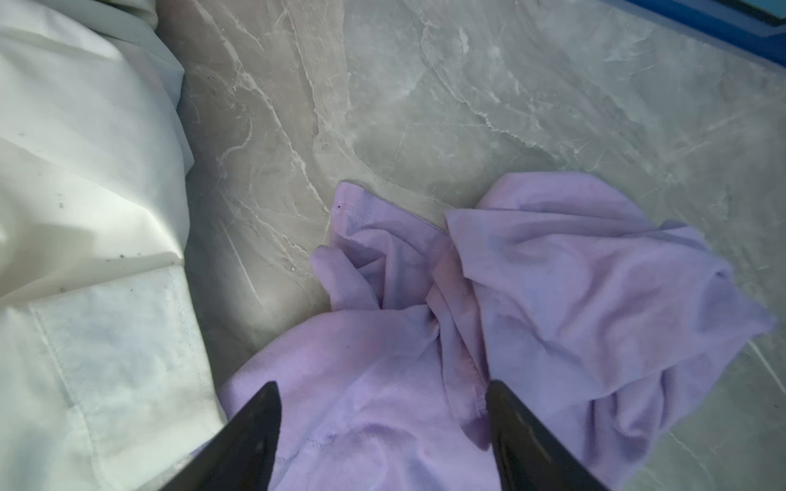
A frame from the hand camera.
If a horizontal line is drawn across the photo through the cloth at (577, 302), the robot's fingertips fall below it.
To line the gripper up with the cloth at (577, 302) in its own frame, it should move 12.3 cm right and 2.5 cm down.
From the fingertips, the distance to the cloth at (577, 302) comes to 14.6 cm.
